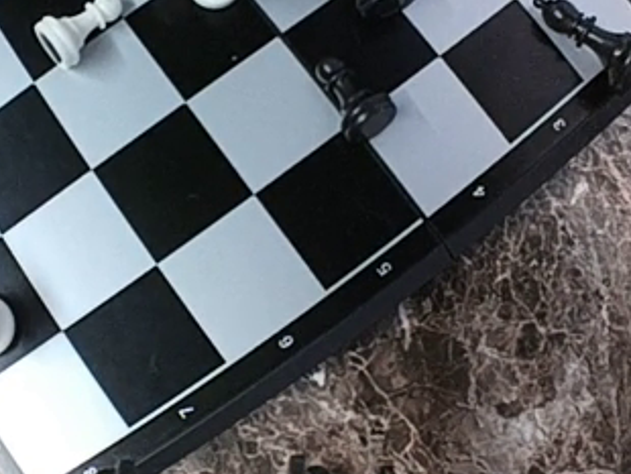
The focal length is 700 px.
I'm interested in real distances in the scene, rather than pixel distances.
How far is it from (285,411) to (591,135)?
11.7cm

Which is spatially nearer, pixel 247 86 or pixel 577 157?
pixel 247 86

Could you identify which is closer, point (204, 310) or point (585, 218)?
point (204, 310)

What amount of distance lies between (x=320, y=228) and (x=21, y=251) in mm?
81

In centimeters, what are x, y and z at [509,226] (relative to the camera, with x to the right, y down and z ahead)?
(5.8, -0.2, 20.3)

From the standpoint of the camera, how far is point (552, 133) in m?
0.190

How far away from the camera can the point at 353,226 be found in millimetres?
184

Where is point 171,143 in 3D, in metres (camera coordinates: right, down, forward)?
(-0.038, -0.025, 0.183)

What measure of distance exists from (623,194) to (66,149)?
168mm

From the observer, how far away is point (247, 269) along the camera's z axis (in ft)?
0.595

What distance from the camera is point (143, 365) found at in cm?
17.7

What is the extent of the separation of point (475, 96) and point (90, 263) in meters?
0.114

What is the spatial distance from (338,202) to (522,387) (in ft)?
0.259

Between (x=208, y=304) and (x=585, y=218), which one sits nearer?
(x=208, y=304)

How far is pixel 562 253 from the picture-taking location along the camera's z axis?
20.3cm

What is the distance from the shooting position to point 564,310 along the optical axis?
202 millimetres

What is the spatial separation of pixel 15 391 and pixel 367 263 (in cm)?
10.1

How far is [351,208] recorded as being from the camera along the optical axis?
7.26 inches

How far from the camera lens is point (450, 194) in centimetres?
18.6

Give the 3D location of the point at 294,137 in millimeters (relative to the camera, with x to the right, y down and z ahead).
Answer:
(-6, -27, 185)

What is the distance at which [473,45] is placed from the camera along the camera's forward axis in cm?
19.0
